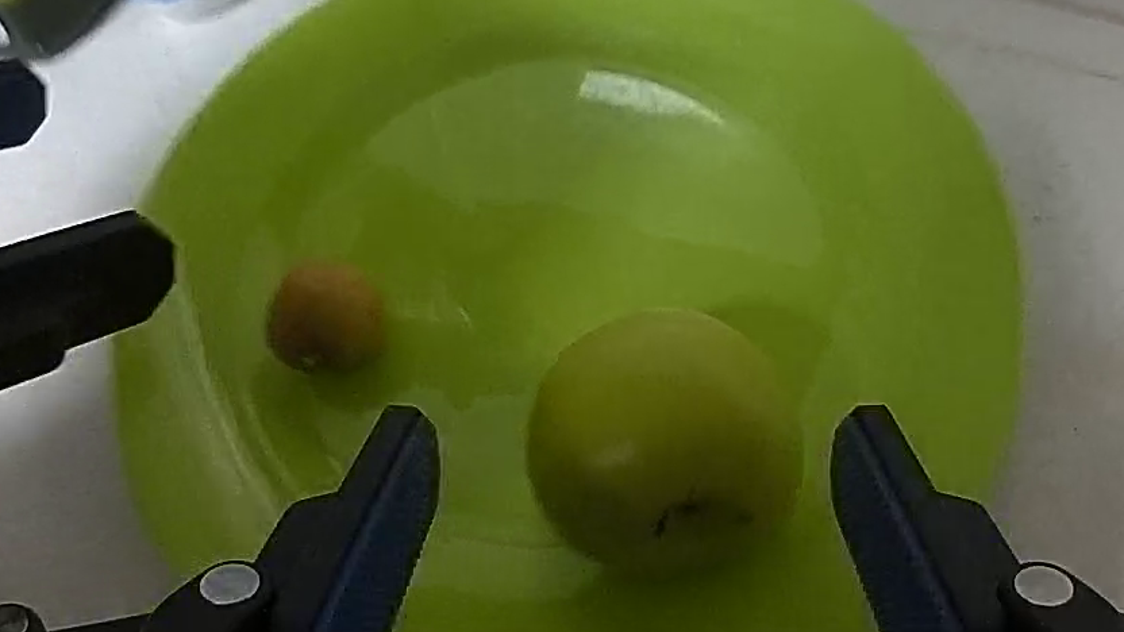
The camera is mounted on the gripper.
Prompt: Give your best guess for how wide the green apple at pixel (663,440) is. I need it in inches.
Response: 1.8 inches.

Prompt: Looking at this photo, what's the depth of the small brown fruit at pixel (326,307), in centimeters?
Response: 17.2 centimeters.

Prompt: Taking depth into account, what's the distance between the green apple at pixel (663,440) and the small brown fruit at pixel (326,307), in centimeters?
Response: 8.5 centimeters.

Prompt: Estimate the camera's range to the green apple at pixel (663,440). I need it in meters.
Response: 0.129 meters.

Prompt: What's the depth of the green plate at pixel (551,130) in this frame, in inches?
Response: 8.8 inches.

